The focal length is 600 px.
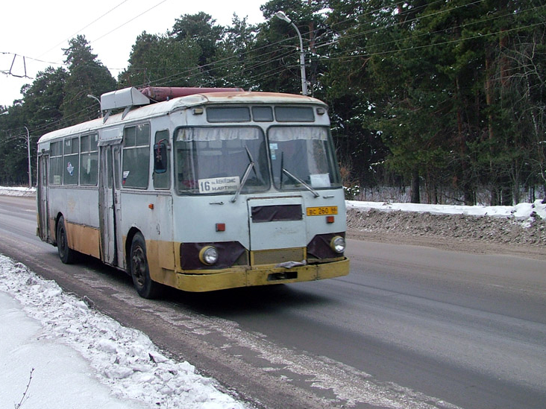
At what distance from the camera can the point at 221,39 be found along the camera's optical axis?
204ft

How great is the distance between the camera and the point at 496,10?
25.6 metres

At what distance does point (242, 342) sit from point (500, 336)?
9.17ft

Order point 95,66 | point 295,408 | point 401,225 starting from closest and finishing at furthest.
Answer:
point 295,408, point 401,225, point 95,66

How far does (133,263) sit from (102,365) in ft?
13.3

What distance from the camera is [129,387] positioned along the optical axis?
4762 millimetres

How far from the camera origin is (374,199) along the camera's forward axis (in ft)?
123

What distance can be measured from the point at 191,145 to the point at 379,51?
24828 mm

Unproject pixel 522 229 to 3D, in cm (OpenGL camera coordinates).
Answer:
(591, -60, -1461)

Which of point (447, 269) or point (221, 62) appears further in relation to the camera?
point (221, 62)

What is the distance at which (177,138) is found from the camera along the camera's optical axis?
7700mm

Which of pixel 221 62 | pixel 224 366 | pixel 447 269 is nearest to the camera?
pixel 224 366

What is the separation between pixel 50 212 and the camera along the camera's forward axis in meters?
14.4

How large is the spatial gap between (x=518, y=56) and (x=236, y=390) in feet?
75.2

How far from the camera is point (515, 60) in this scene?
79.5 ft

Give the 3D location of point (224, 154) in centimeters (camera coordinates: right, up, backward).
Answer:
(-62, 65, -772)

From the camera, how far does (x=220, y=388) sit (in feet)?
16.7

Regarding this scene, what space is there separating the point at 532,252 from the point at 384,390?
9059mm

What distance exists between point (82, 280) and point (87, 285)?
0.64 metres

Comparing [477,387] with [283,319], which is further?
[283,319]

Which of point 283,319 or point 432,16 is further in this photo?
point 432,16

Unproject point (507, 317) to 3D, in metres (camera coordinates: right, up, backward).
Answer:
(2.82, -1.36, -7.44)

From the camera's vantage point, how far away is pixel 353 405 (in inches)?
189
